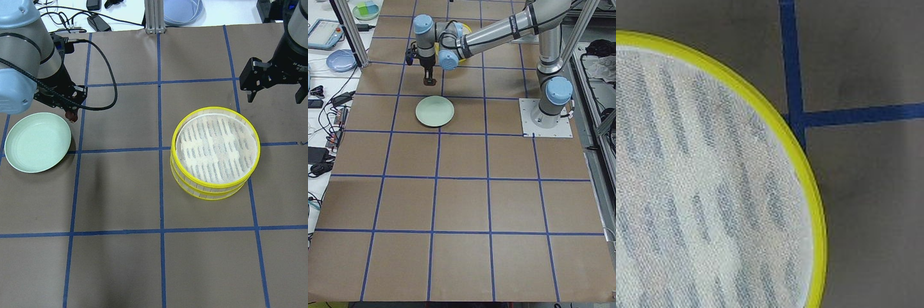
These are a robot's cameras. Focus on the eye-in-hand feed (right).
Measured from the camera, is the spot at 711,248 farther than the spot at 773,59?
A) No
B) Yes
Answer: A
quick q: the spot at 721,215 under 0.6 m from the cam?
A) No
B) Yes
Answer: B
State how much farther from the camera the spot at 894,235 is than the spot at 650,153.
A) 0.15 m
B) 0.08 m
C) 0.04 m
Answer: B
Between the spot at 711,248 and the spot at 773,59, what's the distance?
A) 0.08 m
B) 0.22 m
C) 0.14 m
Answer: C
Say the depth of the spot at 895,206.
A) 0.45 m
B) 0.24 m
Answer: A
distance from camera to the spot at 877,285?
A) 0.27 m
B) 0.46 m
C) 0.78 m
D) 1.32 m
Answer: B
How far do you reckon the spot at 721,215 is from the spot at 877,285?
A) 0.07 m
B) 0.14 m
Answer: B
